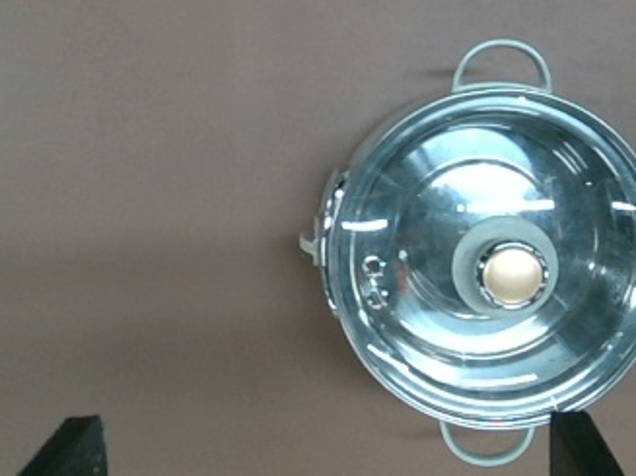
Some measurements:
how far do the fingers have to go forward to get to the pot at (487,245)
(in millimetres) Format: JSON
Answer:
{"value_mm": 320}
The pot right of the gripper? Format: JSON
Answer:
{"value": true}
